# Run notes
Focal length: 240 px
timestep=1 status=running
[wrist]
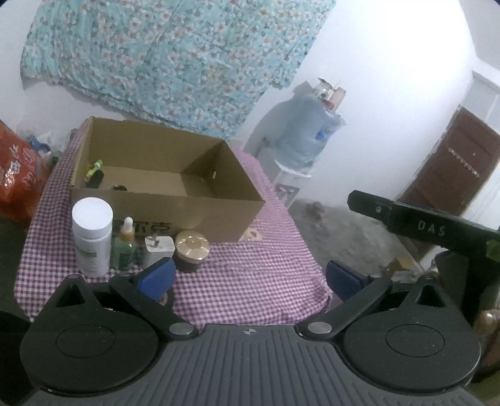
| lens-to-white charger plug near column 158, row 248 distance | 289 mm. |
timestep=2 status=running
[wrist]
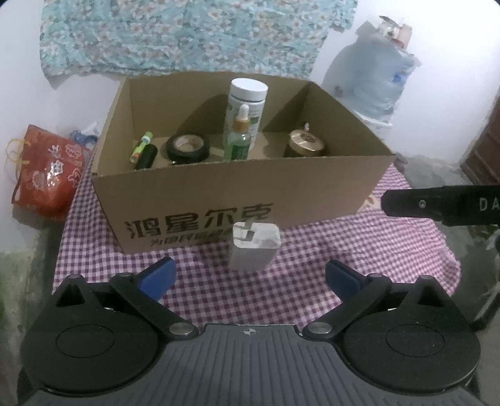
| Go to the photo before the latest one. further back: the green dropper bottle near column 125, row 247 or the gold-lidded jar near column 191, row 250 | The gold-lidded jar. |
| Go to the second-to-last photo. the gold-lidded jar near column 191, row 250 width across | 48 mm. |
